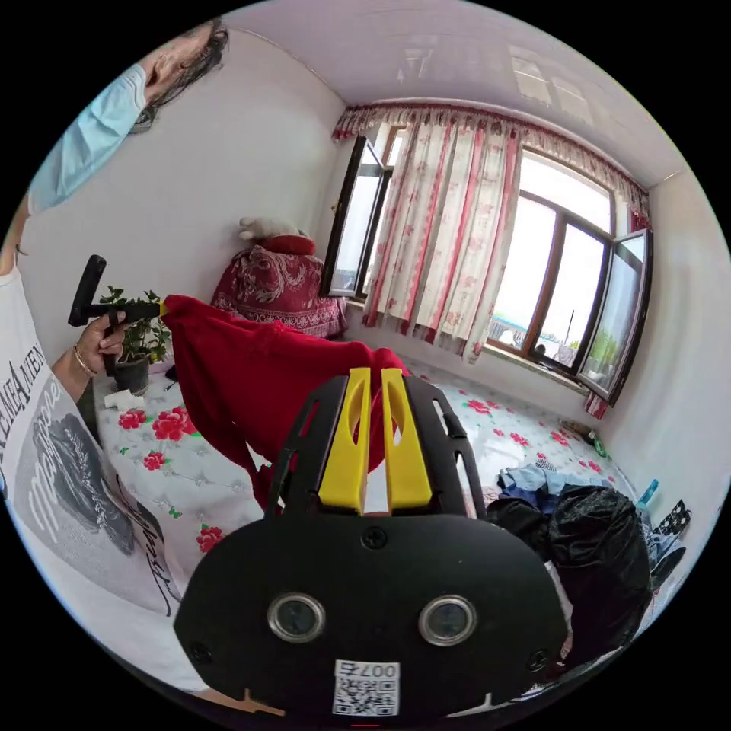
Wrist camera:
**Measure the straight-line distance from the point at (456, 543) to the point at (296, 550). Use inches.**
1.6in

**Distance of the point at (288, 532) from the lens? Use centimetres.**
4.5cm

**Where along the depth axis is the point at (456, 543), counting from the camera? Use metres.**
0.041m

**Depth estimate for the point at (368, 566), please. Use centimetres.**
3.8cm

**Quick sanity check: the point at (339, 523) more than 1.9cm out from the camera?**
yes

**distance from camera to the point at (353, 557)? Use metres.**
0.040m

